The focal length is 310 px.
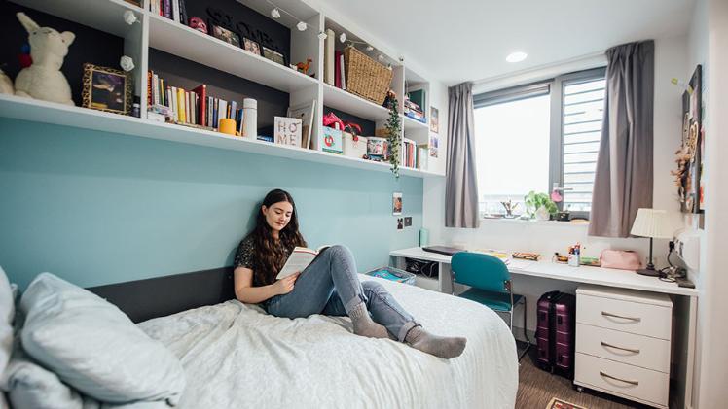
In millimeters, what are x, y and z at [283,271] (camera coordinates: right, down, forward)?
(-409, 342, 1560)

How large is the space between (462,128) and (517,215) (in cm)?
98

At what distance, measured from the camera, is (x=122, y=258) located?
1.36 meters

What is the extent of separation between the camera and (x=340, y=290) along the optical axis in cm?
141

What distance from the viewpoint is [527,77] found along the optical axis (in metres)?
2.77

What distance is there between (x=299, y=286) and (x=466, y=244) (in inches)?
80.5

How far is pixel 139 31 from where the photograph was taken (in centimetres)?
122

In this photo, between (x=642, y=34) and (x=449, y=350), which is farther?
(x=642, y=34)

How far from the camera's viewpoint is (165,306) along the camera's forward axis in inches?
58.6

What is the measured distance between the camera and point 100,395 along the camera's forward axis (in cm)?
69

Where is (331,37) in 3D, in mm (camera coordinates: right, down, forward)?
(-204, -1047, 1917)

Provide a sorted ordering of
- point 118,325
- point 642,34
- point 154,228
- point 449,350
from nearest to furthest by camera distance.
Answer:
point 118,325 → point 449,350 → point 154,228 → point 642,34

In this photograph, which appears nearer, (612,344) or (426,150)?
(612,344)

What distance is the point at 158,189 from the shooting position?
146 cm

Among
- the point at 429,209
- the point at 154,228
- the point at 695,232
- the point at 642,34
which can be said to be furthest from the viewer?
the point at 429,209

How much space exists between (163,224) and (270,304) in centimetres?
64

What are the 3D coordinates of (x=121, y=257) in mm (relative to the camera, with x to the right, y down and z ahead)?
(-1076, 237, 1358)

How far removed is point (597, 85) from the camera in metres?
2.56

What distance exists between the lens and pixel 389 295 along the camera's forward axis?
1467 mm

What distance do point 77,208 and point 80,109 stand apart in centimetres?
44

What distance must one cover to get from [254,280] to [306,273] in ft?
1.10

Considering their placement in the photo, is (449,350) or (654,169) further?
(654,169)

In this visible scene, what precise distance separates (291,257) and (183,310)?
1.99ft
